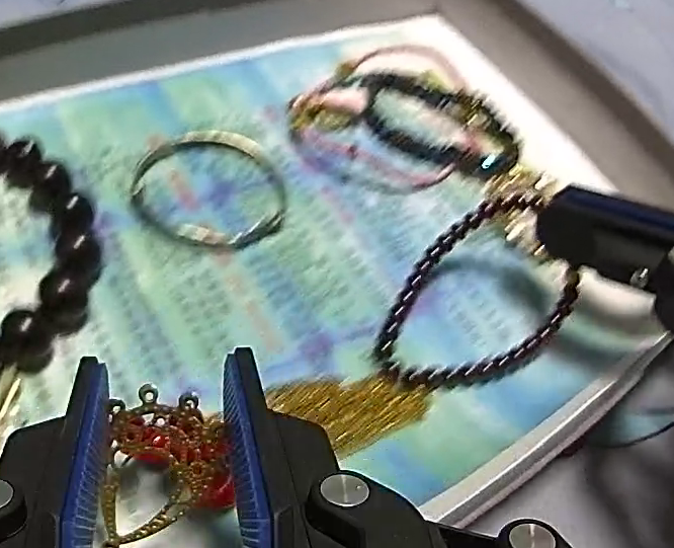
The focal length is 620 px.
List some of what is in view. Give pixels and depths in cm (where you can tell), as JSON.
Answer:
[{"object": "red-and-gold ornament", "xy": [170, 455], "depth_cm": 12.7}, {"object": "silver bangle", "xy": [140, 191]}]

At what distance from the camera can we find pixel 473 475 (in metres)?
0.15

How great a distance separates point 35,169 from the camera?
0.566 feet

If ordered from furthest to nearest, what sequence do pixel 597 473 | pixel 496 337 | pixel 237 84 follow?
pixel 237 84, pixel 496 337, pixel 597 473

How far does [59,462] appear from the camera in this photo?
0.262ft

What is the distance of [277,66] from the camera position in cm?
24.1

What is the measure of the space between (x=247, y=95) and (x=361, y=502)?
181mm

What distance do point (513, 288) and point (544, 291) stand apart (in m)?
0.01

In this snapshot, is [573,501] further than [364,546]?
Yes

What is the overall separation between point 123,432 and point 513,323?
126mm

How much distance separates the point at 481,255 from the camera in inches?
8.31

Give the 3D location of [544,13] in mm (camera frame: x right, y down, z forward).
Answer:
(136, -151, 345)

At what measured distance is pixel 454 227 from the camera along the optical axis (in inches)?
8.37

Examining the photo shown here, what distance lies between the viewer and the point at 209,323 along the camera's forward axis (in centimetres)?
17.0

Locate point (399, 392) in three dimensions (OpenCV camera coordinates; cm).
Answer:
(1.8, 3.3, 17.2)

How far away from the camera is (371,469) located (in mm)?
157

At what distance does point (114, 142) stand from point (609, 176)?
20.3 cm

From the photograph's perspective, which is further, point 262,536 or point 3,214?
point 3,214
